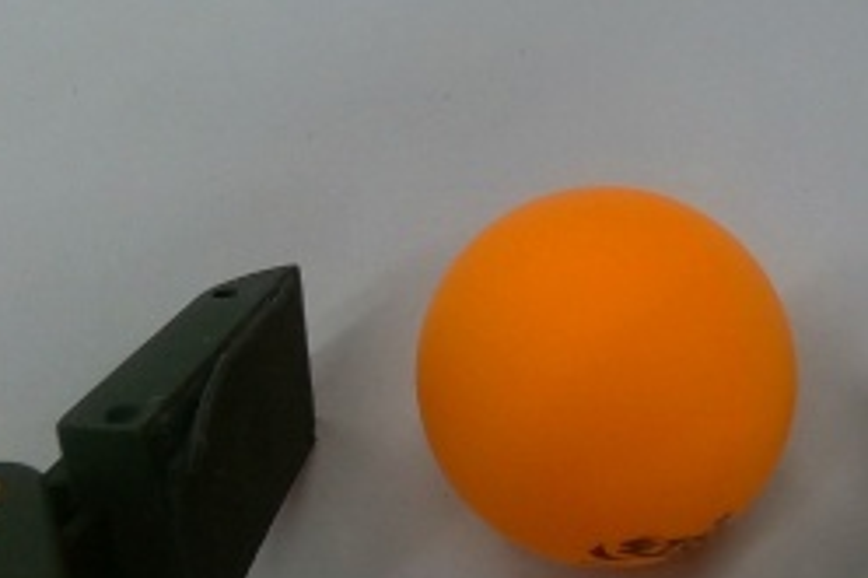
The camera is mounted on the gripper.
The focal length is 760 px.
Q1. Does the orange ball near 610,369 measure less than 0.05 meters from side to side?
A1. Yes.

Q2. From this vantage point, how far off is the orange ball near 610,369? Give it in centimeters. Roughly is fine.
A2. 7 centimeters.

